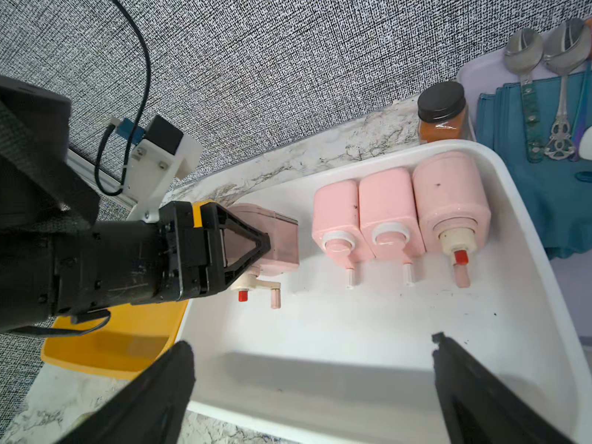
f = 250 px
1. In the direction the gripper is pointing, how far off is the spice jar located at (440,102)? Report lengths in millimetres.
Around 206 millimetres
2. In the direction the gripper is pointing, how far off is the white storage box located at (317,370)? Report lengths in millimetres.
Around 110 millimetres
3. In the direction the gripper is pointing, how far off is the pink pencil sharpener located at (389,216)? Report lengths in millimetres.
Around 150 millimetres
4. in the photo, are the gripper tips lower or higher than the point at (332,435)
Higher
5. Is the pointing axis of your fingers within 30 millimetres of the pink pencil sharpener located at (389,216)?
No
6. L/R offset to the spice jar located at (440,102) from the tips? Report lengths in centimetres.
12.6 centimetres to the right
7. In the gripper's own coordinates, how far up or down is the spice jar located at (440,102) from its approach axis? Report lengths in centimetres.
7.1 centimetres up
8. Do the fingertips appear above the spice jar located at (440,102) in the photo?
No
